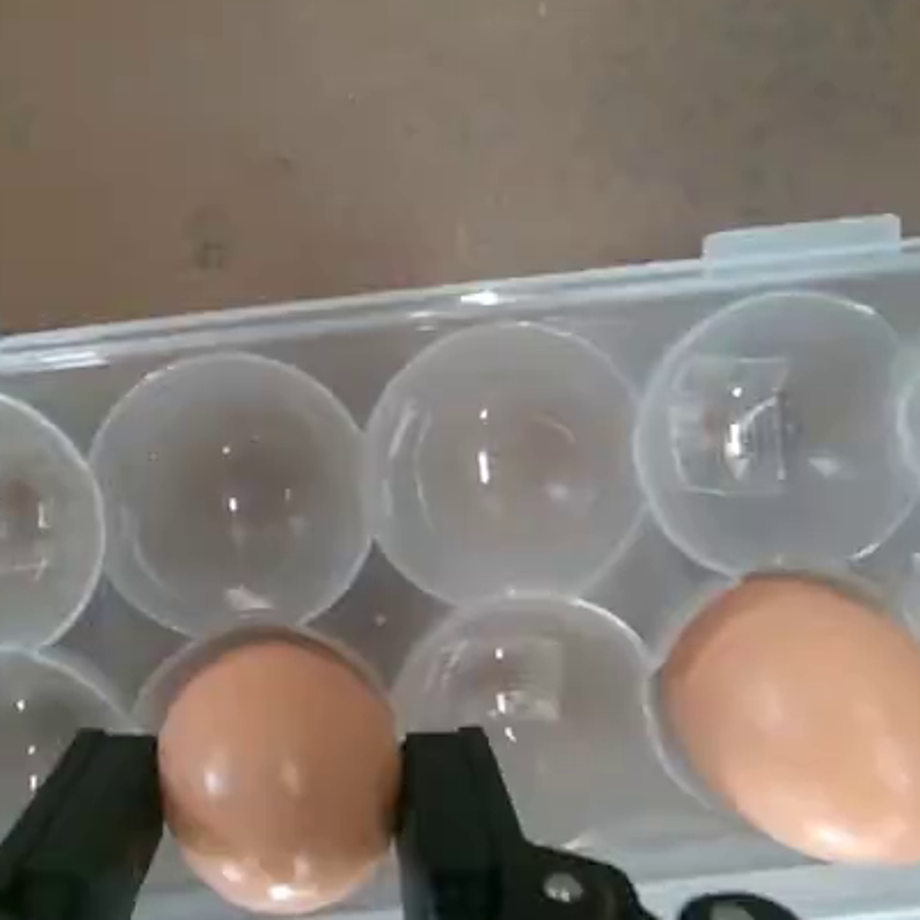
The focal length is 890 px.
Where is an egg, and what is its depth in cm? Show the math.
Pixel: (808, 710)
Edge pixels: (749, 818), (906, 633)
Apparent span = √((906 - 749)² + (818 - 633)²) = 243 px
Physical span ≈ 4.1 cm
Distance = focal length × physical span / apparent span = 890 × 4.1 / 243 = 15.0 cm
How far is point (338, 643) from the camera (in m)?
0.160
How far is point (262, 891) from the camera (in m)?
0.119
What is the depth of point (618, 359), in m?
0.149
